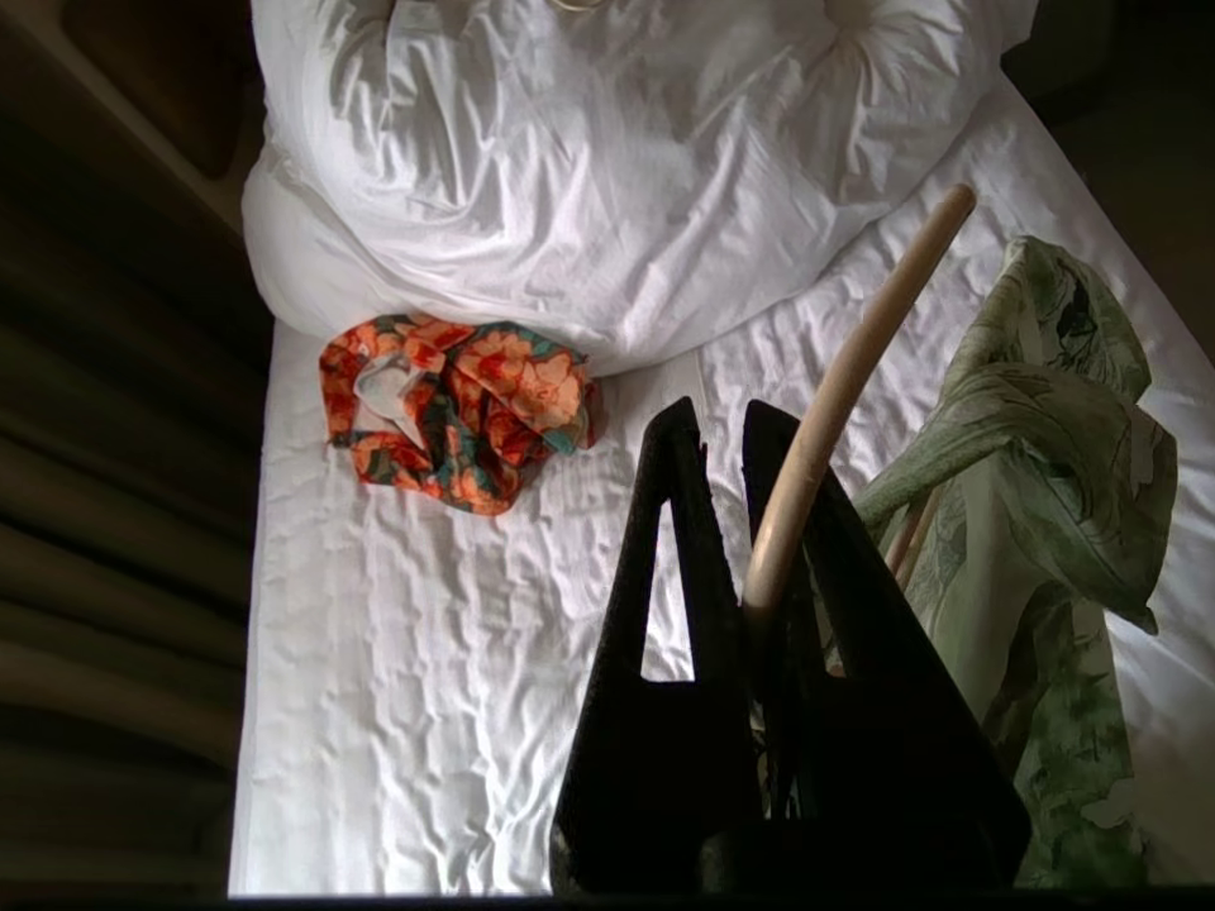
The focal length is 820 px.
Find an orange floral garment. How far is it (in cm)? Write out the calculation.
Location: (500, 390)
Opposite edges: (447, 502), (462, 326)
Size in pixels = √((462 - 447)² + (502 - 326)²) = 177 px
True size ≈ 22.4 cm
Depth = focal length · true size / size in pixels = 820 · 22.4 / 177 = 103.8 cm
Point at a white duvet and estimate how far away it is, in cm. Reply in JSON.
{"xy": [427, 611], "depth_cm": 98.6}
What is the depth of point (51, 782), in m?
1.502
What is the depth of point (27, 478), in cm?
144.9
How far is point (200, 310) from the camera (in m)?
1.931
